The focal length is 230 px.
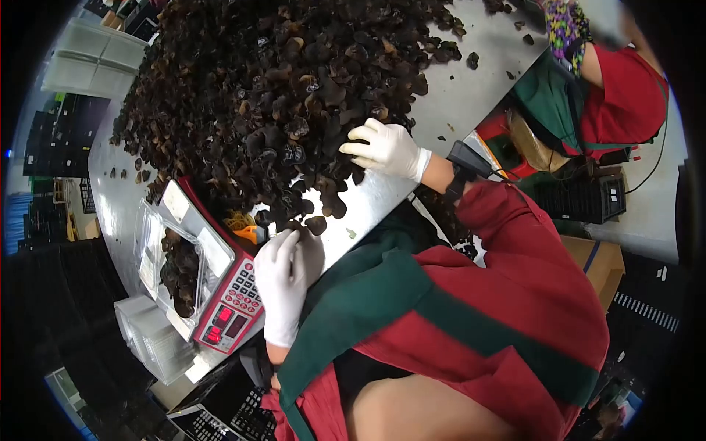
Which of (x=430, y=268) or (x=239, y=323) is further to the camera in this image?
(x=239, y=323)

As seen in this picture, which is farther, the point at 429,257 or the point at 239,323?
the point at 239,323

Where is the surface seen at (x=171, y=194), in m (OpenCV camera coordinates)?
(-0.348, -0.042, 0.340)

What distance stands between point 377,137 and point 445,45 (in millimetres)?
330

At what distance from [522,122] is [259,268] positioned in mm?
895

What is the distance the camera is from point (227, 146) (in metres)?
0.408

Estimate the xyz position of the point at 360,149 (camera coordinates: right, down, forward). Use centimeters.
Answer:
(1.6, -10.3, 34.0)

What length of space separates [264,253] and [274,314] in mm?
92

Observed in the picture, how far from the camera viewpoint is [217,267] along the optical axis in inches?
13.04

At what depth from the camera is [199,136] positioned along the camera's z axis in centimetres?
42.5

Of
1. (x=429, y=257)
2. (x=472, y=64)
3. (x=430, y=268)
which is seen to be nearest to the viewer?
(x=430, y=268)

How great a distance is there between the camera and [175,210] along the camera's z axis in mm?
339

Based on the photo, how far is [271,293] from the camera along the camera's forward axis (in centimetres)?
29.8

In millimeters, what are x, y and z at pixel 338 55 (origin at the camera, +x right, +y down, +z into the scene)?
(-20, -295, 339)

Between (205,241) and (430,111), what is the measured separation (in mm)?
485

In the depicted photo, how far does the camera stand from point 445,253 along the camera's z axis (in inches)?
11.12

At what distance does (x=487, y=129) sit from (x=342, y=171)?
2.787 feet

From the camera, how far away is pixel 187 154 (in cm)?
42.2

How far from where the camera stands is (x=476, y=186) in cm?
30.8

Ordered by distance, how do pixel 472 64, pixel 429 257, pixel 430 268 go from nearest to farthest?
pixel 430 268, pixel 429 257, pixel 472 64

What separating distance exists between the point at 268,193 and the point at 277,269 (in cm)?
15.9

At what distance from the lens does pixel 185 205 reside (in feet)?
1.100
